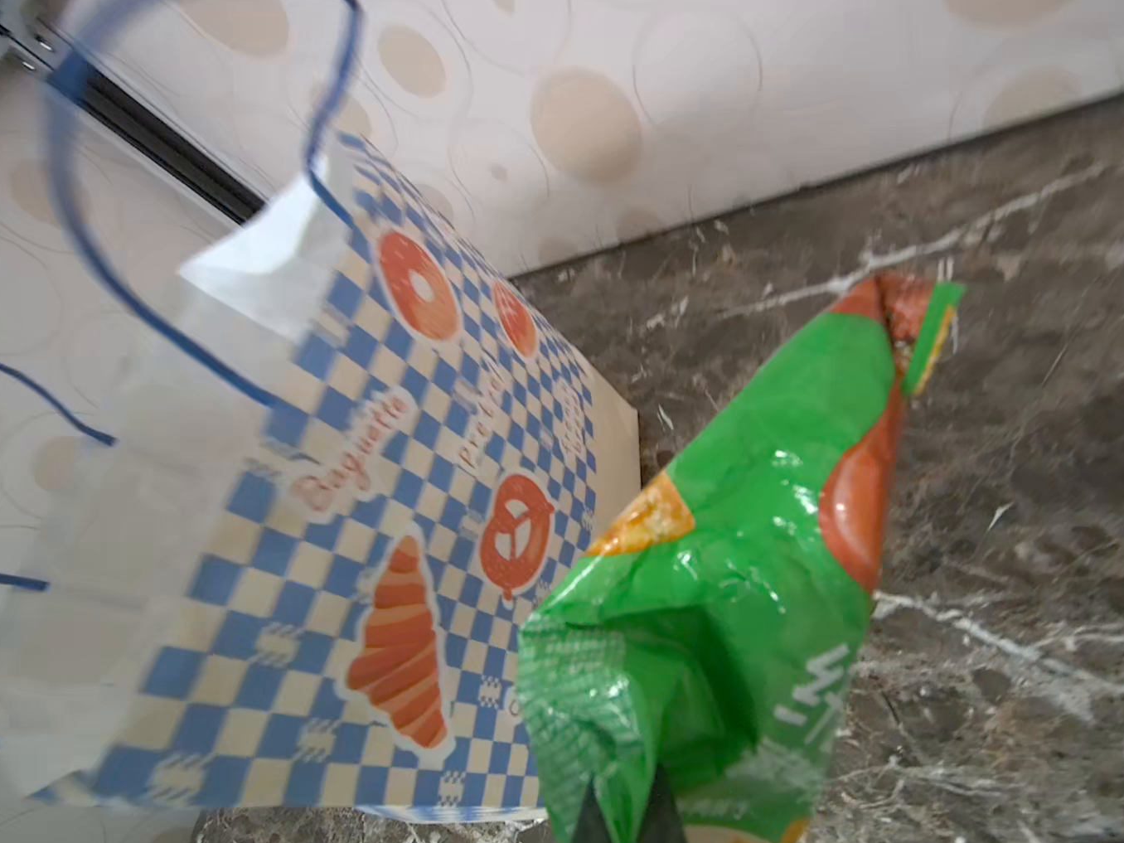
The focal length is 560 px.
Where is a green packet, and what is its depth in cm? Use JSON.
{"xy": [689, 646], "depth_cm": 9.5}
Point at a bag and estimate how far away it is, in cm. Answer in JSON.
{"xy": [302, 563], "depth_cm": 17.8}
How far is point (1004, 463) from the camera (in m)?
0.31
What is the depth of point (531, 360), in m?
0.30
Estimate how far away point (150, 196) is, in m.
0.61
